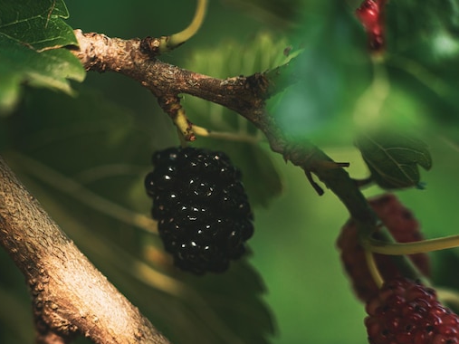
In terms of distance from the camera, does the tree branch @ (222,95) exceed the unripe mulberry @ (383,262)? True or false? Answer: false
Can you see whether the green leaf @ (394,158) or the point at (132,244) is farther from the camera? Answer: The point at (132,244) is deeper.
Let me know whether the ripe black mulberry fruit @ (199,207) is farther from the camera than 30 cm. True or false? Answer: false
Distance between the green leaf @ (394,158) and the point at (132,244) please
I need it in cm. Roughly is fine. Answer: Around 9 cm.
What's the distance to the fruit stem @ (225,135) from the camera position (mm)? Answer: It's 199 mm away.
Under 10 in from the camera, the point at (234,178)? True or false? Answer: true
